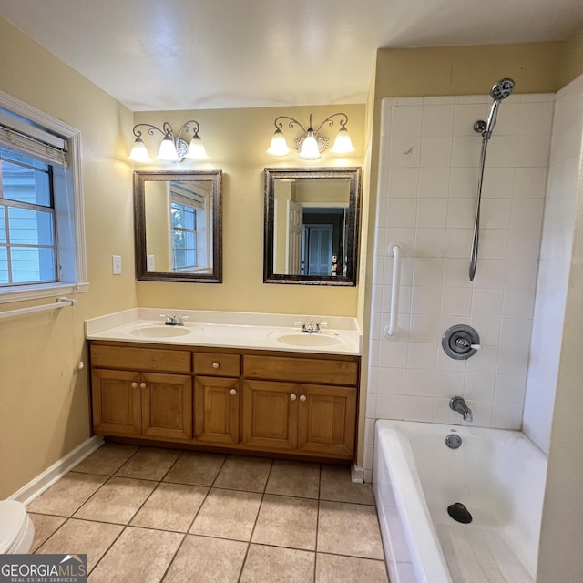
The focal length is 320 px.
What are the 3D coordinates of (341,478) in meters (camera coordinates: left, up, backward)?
(-0.29, -1.09, -1.89)

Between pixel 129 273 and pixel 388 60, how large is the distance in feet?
6.93

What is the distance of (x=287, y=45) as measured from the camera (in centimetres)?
161

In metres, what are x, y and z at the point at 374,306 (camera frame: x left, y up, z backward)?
(-0.45, -0.08, -1.74)

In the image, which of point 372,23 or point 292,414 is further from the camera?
point 292,414

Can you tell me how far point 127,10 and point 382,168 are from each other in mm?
1331

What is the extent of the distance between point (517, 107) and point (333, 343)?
1.56 metres

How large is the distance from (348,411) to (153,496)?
3.76 feet

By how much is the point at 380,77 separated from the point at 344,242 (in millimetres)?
961

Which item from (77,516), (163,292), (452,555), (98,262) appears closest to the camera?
(452,555)

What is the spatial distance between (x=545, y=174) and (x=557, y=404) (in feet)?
5.33

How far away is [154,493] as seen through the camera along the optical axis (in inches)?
69.1

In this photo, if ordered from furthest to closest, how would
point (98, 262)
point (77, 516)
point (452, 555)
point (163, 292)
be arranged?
point (163, 292) → point (98, 262) → point (77, 516) → point (452, 555)

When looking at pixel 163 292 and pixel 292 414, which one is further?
pixel 163 292

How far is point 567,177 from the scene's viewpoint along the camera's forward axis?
4.64 ft

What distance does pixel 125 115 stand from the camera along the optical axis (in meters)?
2.26

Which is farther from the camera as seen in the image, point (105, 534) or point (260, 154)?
point (260, 154)

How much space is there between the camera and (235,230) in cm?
234

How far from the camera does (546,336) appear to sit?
1526 mm

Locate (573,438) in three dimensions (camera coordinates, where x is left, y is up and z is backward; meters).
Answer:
(-0.32, -0.17, -0.37)

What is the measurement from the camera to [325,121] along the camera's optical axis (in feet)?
7.14

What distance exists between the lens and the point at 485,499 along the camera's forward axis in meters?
1.58

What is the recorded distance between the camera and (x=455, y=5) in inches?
52.2
